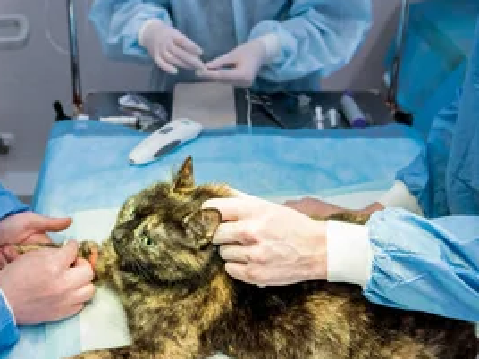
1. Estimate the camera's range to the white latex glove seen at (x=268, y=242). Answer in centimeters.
Approximately 97.0 centimeters
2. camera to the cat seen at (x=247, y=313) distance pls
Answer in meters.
Approximately 1.028 meters
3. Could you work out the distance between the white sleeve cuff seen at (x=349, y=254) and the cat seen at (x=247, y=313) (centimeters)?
Approximately 15.4 centimeters
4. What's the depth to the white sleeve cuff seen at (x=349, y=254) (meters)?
Approximately 0.944 meters
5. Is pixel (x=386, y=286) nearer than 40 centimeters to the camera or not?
Nope
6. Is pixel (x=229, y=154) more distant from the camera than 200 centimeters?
Nope
